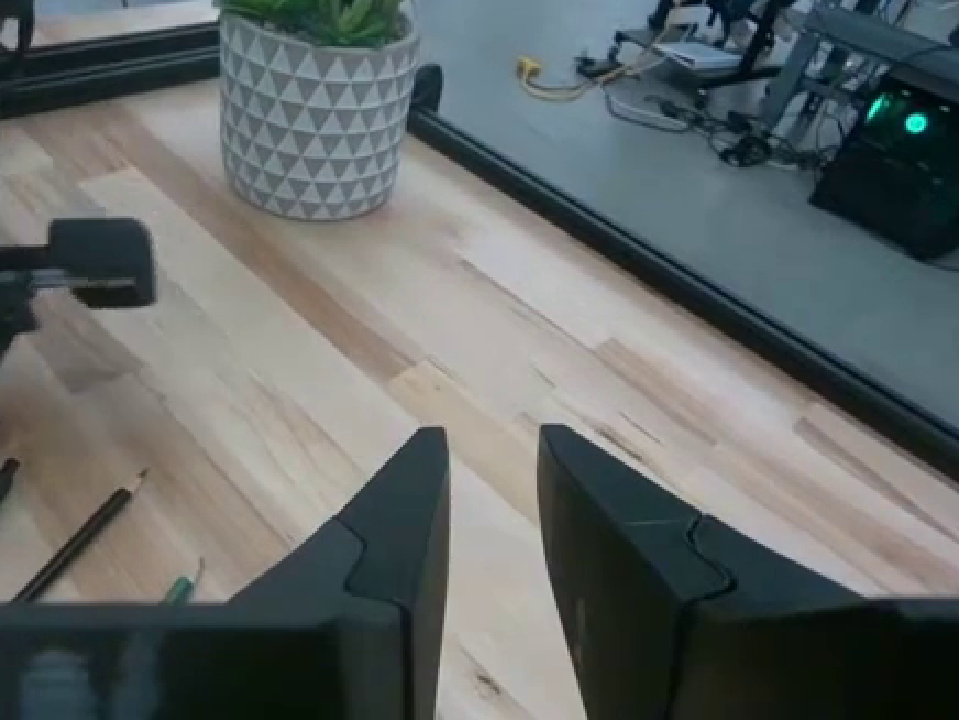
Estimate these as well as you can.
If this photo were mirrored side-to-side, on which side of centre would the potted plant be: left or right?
Right.

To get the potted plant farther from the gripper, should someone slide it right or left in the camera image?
Left.

